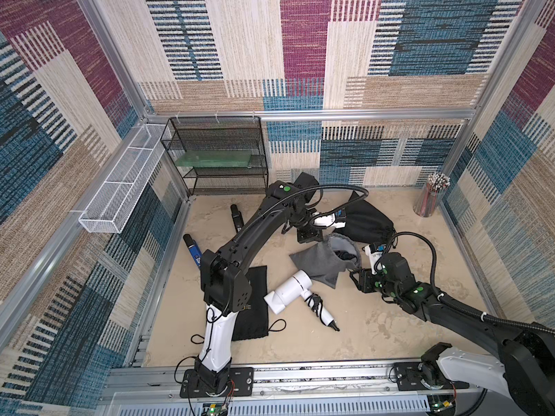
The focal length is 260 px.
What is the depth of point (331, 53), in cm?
81.3
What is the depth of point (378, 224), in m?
1.011
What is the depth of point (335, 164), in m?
1.173
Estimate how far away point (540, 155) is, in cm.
72.5
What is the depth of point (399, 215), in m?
1.143
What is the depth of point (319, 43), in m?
0.789
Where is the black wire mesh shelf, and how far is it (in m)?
(212, 155), 1.089 m
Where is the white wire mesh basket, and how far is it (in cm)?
(110, 208), 72.0 cm
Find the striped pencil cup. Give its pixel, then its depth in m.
(425, 206), 1.088 m
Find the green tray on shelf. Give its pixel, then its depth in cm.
(196, 159), 100.6 cm
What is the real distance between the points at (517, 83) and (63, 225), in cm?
129.8
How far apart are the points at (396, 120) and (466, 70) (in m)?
0.255
